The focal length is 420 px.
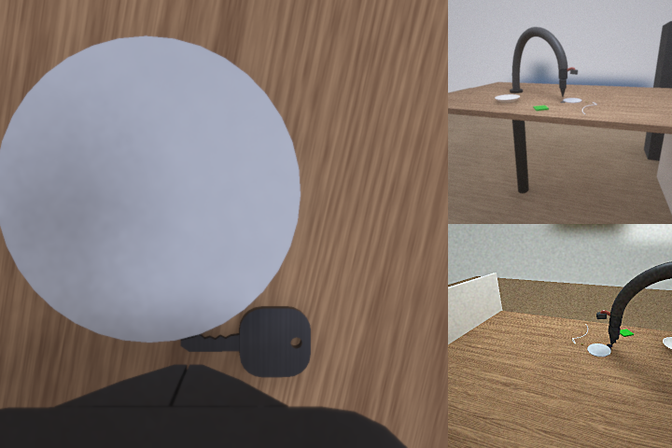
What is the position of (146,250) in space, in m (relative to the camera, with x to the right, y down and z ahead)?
(-0.027, 0.009, 0.142)

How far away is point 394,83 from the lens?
0.144 m

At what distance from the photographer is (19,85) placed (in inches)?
5.48

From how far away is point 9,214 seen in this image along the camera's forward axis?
0.457 feet

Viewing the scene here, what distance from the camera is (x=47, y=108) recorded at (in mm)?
136

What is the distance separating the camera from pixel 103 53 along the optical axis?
0.445 feet

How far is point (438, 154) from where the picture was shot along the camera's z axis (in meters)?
0.147

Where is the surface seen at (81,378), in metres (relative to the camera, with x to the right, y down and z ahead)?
(-0.052, 0.056, 0.150)

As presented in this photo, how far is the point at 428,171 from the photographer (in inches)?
5.81

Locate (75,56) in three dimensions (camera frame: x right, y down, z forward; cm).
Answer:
(-4.9, -5.5, 13.5)

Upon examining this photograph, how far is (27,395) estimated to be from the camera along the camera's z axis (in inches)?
5.89

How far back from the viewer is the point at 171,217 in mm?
141
